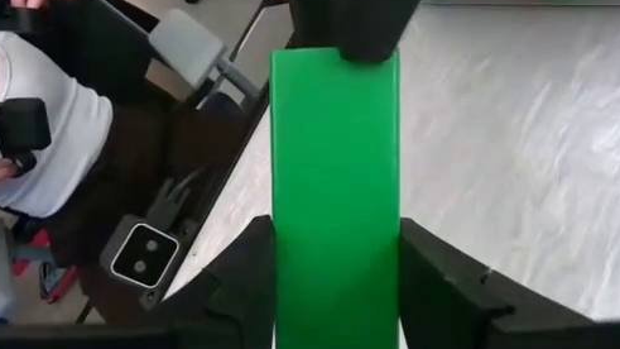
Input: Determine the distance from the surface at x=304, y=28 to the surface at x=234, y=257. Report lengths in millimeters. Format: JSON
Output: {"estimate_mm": 59}
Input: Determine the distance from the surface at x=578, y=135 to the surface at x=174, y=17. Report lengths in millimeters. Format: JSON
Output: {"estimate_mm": 792}
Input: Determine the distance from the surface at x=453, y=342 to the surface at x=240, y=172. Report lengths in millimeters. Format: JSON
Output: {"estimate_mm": 294}
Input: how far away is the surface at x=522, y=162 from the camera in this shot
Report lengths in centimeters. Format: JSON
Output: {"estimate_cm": 21.9}
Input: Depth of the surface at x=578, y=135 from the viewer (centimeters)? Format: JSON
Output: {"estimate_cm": 20.9}
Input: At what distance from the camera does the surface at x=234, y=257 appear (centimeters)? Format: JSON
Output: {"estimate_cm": 7.9}
